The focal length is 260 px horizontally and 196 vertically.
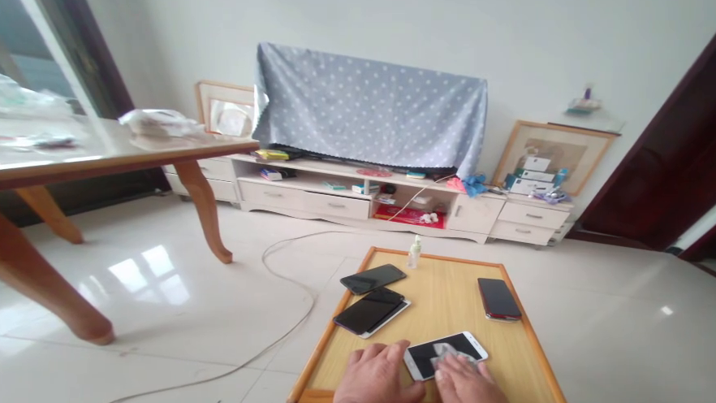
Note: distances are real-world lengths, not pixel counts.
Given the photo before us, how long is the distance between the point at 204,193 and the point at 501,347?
130.6 cm

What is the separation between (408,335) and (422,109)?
66.38 inches

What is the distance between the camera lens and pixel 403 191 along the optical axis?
2043mm

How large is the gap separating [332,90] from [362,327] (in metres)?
1.79

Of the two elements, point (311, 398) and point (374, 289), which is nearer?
point (311, 398)

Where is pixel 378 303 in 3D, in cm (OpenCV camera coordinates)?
(4.2, 29.4, 53.0)

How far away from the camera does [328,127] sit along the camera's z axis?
6.267ft

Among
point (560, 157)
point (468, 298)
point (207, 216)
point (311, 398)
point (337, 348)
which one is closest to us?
point (311, 398)

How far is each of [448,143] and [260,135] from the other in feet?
4.14

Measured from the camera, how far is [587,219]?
5.743 feet

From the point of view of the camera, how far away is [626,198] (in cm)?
165.6

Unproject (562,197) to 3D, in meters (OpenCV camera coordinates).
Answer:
(1.356, -0.060, 1.519)

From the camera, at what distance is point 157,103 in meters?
2.52

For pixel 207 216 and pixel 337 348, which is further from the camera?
pixel 207 216

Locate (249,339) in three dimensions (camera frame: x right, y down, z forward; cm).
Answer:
(-40.0, 67.5, 96.4)

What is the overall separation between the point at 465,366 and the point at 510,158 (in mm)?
1931

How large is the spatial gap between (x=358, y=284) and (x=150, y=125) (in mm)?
966

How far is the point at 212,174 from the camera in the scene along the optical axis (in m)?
2.18

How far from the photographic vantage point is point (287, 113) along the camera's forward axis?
197.0 centimetres

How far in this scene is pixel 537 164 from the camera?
1.66 metres

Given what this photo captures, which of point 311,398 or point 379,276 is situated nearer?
point 311,398

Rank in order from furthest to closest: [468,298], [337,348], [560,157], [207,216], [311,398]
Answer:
[560,157] → [207,216] → [468,298] → [337,348] → [311,398]

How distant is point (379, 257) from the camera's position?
0.76m
